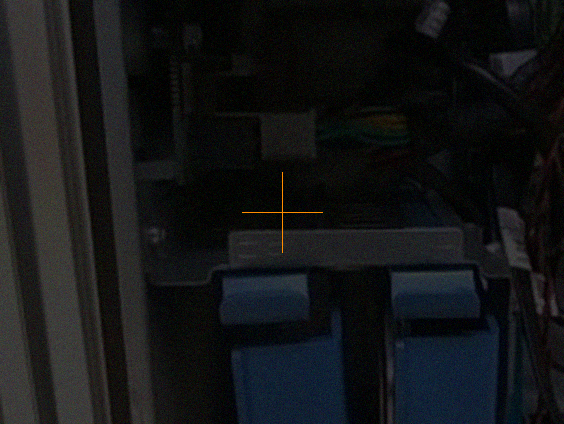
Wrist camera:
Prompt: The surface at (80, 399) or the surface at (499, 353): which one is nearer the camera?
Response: surface at (499, 353)

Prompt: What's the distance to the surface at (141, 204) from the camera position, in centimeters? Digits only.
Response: 15.8

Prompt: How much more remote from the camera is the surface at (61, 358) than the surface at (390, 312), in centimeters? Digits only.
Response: 15.9

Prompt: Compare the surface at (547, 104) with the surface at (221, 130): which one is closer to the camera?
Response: surface at (221, 130)

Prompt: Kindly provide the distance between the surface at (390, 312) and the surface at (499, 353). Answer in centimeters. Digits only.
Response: 2.3

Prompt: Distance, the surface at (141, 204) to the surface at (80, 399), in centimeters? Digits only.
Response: 19.0

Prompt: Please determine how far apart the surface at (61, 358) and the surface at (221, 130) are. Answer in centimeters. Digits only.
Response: 17.7

